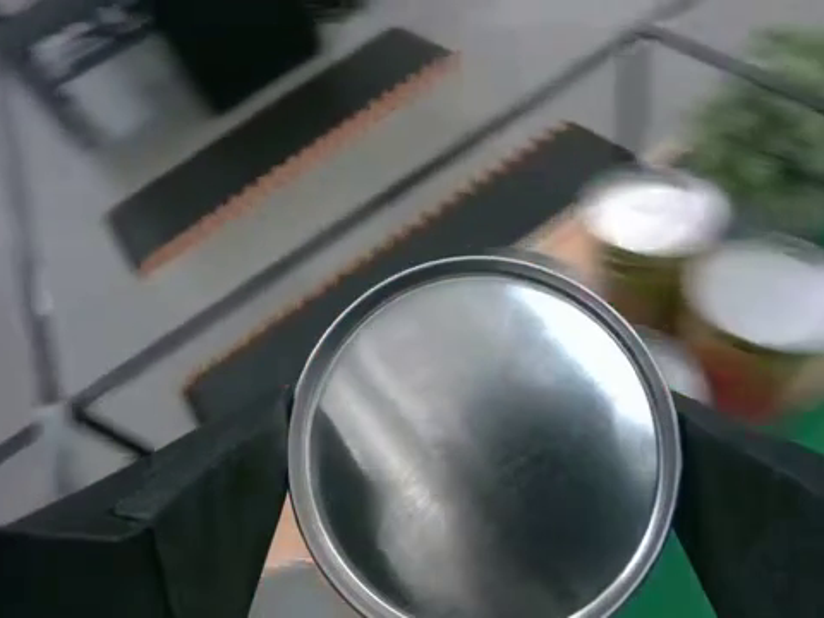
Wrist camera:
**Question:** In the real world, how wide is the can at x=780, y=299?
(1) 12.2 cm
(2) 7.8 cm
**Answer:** 2

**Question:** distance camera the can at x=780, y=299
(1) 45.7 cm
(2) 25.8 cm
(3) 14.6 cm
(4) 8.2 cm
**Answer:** 2

